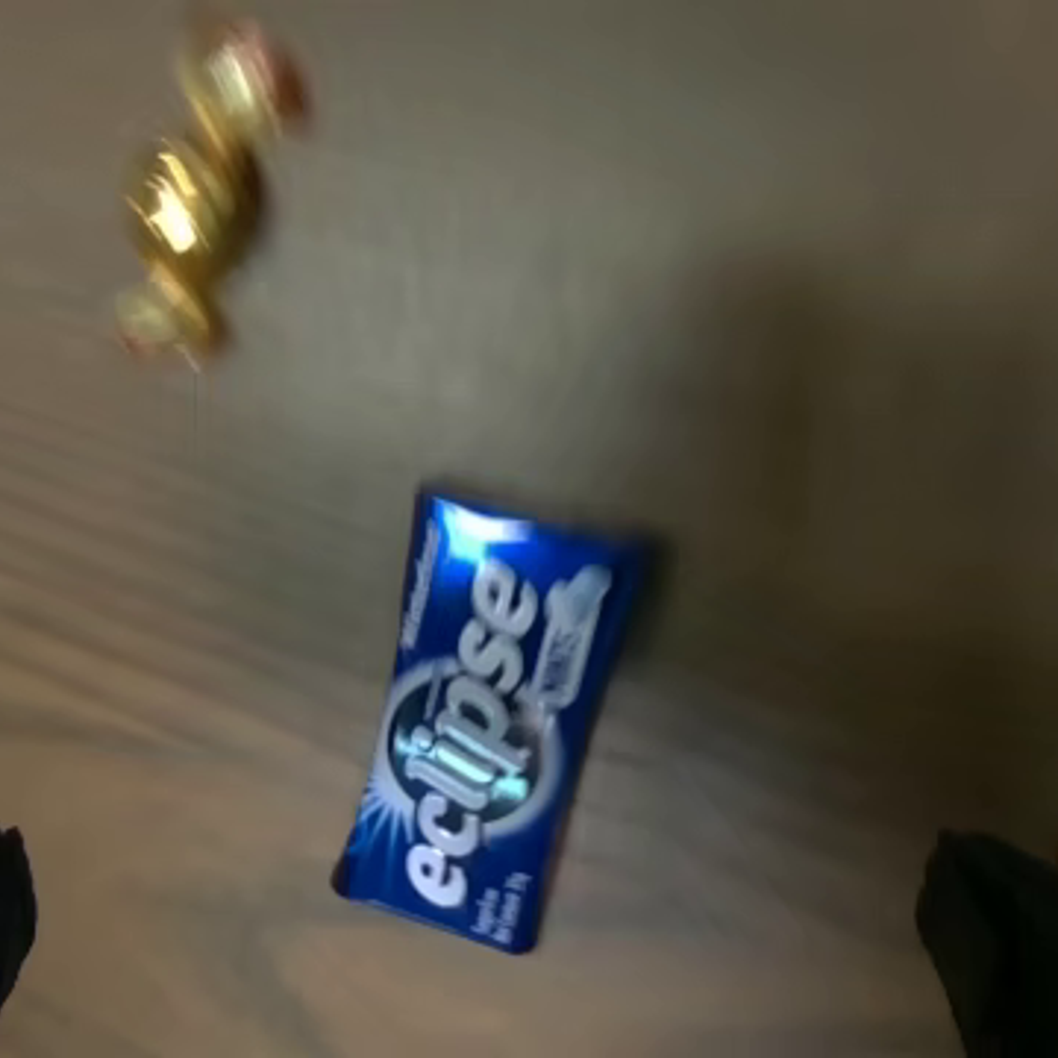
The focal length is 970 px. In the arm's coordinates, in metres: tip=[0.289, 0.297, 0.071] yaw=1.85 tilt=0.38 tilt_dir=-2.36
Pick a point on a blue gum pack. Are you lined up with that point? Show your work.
Blue gum pack: at (492, 721)
Going straight down, the gripper lands at: (563, 668)
Gap right in the image: about -0.012 m
Gap up in the image: about -0.011 m
Image right, in the arm's axes = (cos(yaw), sin(yaw)) = (cos(1.85), sin(1.85)) = (-0.276, 0.961)
Image up, in the arm's axes = (-sin(yaw), cos(yaw)) = (-0.961, -0.276)
Move = gap right * image right + gap up * image up = -0.012 * (-0.276, 0.961) + (-0.011) * (-0.961, -0.276) = (0.014, -0.008) m
Goal = tip + move = (0.289, 0.297) + (0.014, -0.008) = (0.303, 0.289) m
Distance to move = sqrt(0.014^2 + (-0.008)^2) = 0.016 m
Lined up (within 0.02 m)? 0.016 < 0.02, so yes
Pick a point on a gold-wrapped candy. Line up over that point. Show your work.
Gold-wrapped candy: at (201, 192)
Going straight down, the gripper lands at: (563, 668)
Gap right in the image: about -0.069 m
Gap up in the image: about 0.078 m
Image right, in the arm's axes = (cos(yaw), sin(yaw)) = (cos(1.85), sin(1.85)) = (-0.276, 0.961)
Image up, in the arm's axes = (-sin(yaw), cos(yaw)) = (-0.961, -0.276)
Move = gap right * image right + gap up * image up = -0.069 * (-0.276, 0.961) + 0.078 * (-0.961, -0.276) = (-0.056, -0.088) m
Goal = tip + move = (0.289, 0.297) + (-0.056, -0.088) = (0.233, 0.209) m
Distance to move = sqrt((-0.056)^2 + (-0.088)^2) = 0.104 m
Lined up already (within 0.02 m)? 0.104 >= 0.02, so no
